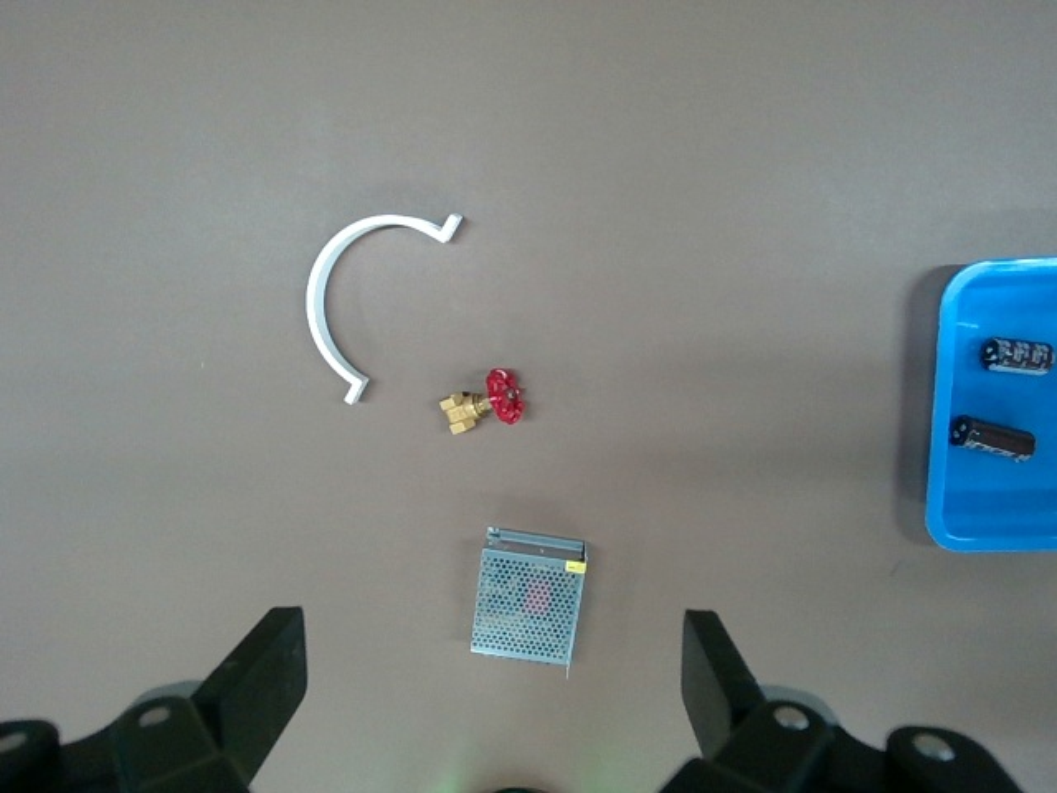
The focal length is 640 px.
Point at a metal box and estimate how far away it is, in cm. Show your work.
Position in the image: (530, 585)
Edges: (518, 658), (538, 533)
Apparent span = √((538 − 518)² + (658 − 533)²) = 127 px
Physical span ≈ 12.3 cm
Depth = focal length × physical span ÷ apparent span = 640 × 12.3 ÷ 127 = 62.0 cm
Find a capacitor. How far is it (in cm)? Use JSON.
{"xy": [970, 433], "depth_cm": 56.9}
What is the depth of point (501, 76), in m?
0.557
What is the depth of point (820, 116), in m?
0.551
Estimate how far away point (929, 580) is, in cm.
62.6
